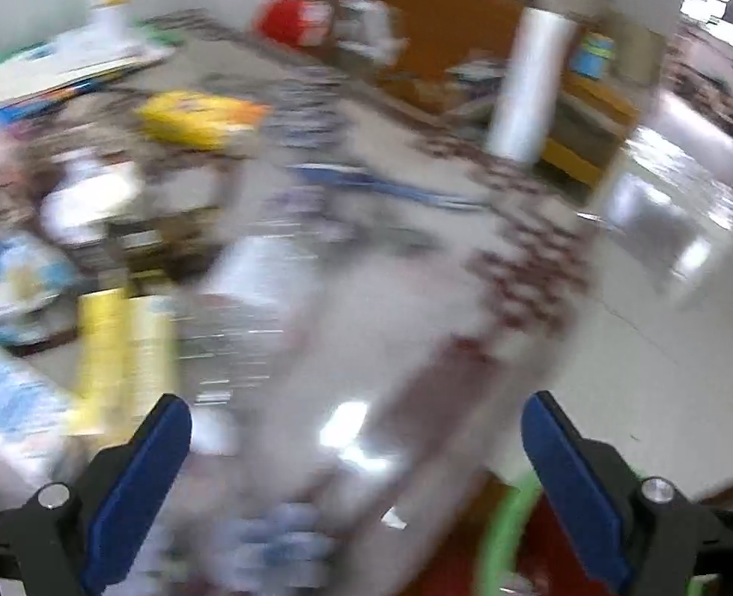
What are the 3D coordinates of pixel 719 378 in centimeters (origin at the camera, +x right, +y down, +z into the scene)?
(139.9, 34.1, 141.9)

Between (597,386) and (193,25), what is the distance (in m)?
1.436

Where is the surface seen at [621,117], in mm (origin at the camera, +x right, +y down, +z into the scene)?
(981, -677, 1474)

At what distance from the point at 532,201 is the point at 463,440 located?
1.017 ft

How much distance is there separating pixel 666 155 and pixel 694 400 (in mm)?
1003

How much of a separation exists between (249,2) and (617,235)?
5.775ft

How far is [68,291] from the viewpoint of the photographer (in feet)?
1.010

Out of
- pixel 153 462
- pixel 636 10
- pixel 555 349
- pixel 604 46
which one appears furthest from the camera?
pixel 636 10

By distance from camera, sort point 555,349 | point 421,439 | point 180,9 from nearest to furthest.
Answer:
point 421,439 < point 555,349 < point 180,9

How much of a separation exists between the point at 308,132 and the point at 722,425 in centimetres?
170.6

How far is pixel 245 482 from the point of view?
0.830 feet

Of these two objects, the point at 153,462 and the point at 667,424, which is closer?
the point at 153,462

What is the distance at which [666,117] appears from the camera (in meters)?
3.434

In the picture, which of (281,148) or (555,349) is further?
(281,148)

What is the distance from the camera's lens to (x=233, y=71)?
0.593 meters

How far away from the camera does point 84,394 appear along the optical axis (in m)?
0.225

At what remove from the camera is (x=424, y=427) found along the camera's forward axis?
0.299 metres

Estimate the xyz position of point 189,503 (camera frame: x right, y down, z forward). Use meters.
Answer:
(-0.102, 0.121, 0.236)

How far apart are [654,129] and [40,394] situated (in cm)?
406.6

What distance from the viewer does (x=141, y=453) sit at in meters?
0.085

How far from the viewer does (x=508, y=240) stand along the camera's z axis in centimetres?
44.8

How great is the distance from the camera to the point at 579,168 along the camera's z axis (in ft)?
5.759

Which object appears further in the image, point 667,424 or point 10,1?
point 667,424
